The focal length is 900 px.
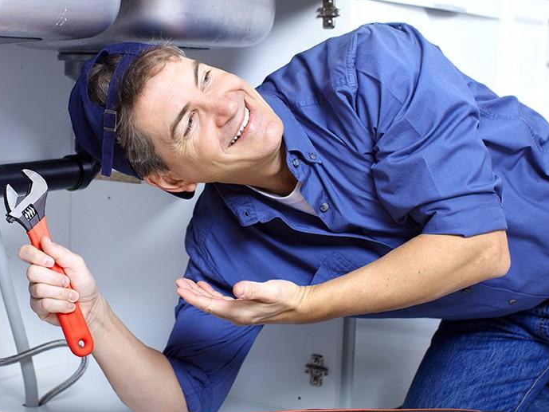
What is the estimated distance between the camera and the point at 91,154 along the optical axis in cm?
117

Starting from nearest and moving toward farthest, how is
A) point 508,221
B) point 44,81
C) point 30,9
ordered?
1. point 30,9
2. point 508,221
3. point 44,81

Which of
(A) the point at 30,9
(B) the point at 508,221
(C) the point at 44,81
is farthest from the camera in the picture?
(C) the point at 44,81

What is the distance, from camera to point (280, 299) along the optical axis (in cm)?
95

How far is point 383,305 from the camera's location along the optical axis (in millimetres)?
1025

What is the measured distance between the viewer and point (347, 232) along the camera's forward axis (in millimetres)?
1147

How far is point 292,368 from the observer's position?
141cm

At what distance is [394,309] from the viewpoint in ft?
3.49

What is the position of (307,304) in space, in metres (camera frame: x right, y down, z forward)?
(0.04, 0.11, 0.98)

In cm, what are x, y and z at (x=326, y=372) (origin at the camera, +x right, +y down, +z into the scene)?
(8, 25, 136)

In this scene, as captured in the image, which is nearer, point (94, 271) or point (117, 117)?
point (117, 117)

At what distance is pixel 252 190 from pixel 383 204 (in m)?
0.18

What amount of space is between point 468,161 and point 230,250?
354 mm

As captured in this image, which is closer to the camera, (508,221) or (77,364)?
(508,221)

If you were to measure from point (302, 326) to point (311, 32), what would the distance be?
0.44 m

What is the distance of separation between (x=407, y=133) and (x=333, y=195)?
0.43 ft

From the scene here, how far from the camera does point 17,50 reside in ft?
4.86

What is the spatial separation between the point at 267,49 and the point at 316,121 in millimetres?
305

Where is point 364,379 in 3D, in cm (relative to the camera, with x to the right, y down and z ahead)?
(14, 26, 137)

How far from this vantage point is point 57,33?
0.99 meters

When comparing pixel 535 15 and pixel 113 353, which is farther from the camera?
pixel 535 15

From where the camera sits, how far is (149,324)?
1572 millimetres

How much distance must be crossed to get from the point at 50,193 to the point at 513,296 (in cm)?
82
